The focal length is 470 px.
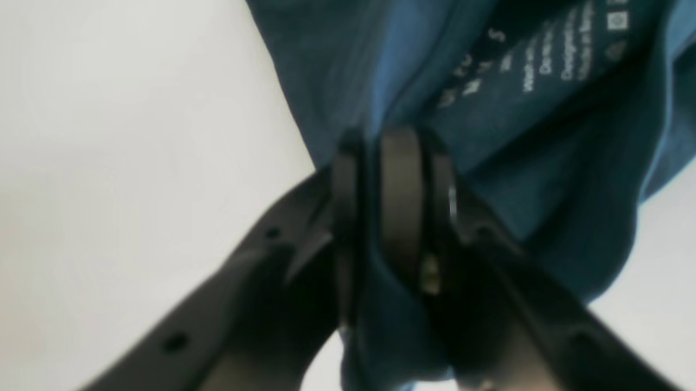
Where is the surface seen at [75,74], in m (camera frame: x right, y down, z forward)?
(-0.107, -0.048, 0.194)

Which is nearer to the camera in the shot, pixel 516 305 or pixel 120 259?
pixel 516 305

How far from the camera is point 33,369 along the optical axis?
229 mm

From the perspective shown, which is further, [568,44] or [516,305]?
[568,44]

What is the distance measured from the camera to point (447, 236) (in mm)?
89

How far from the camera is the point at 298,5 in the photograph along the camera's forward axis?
5.77 inches

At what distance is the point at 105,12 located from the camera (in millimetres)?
186

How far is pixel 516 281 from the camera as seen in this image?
7.2cm

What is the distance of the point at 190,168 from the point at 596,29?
0.149 meters

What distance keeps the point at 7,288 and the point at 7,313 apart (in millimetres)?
12

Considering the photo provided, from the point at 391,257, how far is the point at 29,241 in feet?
0.622

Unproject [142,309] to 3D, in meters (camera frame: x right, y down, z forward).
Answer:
(-0.086, 0.048, 0.208)

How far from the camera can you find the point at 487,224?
0.088 metres

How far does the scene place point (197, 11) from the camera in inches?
6.99

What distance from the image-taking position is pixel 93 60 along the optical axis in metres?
0.191

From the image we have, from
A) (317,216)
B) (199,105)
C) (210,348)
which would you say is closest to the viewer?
(210,348)

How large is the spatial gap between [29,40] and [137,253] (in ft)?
0.312

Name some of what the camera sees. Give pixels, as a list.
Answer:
- T-shirt (560, 157)
- pale printed neck label (542, 57)
